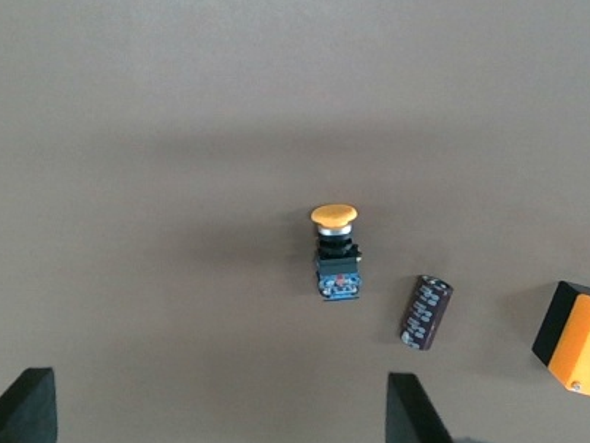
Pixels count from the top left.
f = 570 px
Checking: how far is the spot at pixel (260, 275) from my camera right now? roughly 52.0 centimeters
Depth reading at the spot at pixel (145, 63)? roughly 45.8 centimeters
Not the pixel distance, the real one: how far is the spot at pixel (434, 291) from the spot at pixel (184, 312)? roughly 22.6 centimeters
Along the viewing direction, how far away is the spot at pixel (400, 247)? roughly 52.1 centimeters
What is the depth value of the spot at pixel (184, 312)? roughly 52.6 centimeters
